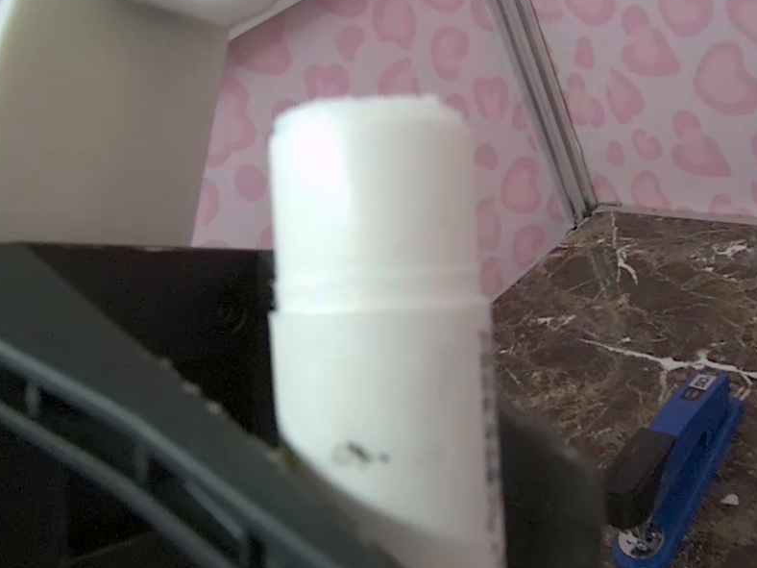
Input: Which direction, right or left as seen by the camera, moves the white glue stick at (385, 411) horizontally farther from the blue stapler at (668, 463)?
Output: left
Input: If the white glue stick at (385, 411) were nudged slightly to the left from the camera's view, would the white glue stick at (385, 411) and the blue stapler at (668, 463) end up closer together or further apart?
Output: further apart
